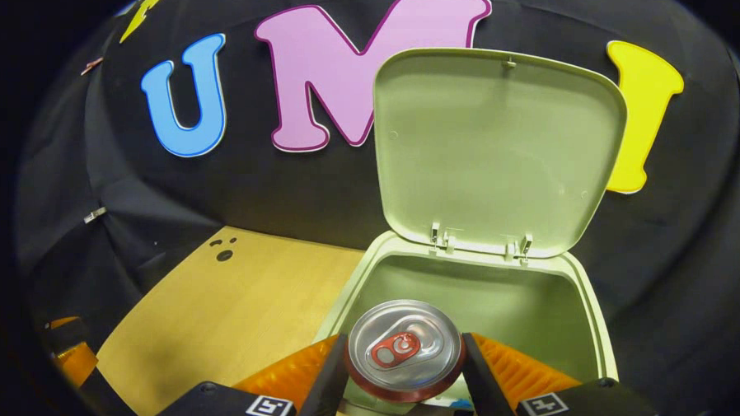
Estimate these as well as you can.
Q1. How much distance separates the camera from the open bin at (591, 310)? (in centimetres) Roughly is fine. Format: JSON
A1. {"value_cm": 13}

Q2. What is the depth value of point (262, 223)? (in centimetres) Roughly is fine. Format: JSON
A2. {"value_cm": 66}

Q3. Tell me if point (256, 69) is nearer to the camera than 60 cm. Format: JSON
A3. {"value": true}

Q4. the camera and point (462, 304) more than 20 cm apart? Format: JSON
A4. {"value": true}

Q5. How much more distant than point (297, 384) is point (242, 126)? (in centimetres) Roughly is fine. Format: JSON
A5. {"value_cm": 35}

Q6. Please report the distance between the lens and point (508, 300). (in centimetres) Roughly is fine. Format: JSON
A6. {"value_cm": 27}

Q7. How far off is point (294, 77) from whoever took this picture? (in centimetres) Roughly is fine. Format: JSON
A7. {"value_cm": 35}

